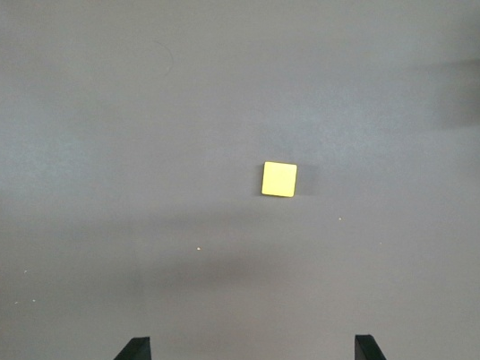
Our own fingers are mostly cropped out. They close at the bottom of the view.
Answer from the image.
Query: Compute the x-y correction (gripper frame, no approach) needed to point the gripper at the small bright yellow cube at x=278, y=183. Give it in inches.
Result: Right by 0.7 inches and up by 2.6 inches.
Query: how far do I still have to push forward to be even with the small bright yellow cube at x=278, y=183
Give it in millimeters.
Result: Approximately 386 millimeters.
